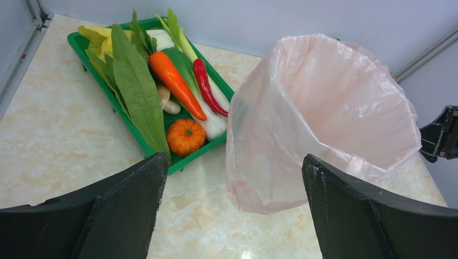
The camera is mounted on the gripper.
Quick one: lateral offset from the jaws to the carrot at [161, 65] (meters)?
0.145 m to the left
How far does the small pumpkin sit to either side of the jaws (meters)?
0.091 m to the left
How far forward until the jaws are level with the red chilli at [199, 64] (meters)?
0.359 m
Checking alignment with the red chilli: does the arm go left or right?
Left
Forward distance along the approach axis, fingertips to the carrot (meters)?
0.320 m
Forward distance along the approach axis, fingertips to the small pumpkin (meters)?
0.206 m
